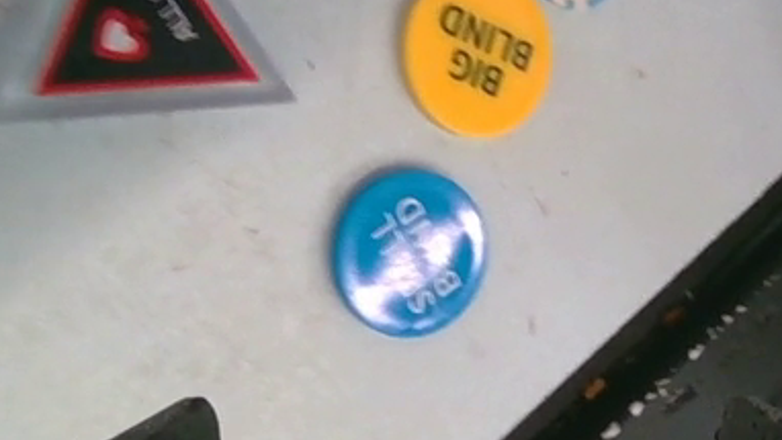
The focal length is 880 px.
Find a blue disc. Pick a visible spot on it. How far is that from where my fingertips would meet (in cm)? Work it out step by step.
Where the fingertips would meet: at (466, 417), depth ≈ 14.9 cm
Blue disc: at (408, 242), depth ≈ 26.1 cm
Forward = object depth − fingertip depth = 26.1 − 14.9 = 11.2 cm
Right of the fingertips ≈ -1.8 cm
Down from the fingertips ≈ -3.8 cm
Distance = √(forward² + right² + down²) = √(11.2² + (-1.8)² + (-3.8)²) = 12.0 cm
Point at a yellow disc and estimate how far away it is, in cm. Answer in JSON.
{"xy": [480, 54], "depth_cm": 26.2}
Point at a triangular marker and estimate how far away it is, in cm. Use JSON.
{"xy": [123, 41], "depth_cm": 20.8}
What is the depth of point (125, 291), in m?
0.227
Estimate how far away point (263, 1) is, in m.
0.231
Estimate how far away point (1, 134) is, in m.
0.206
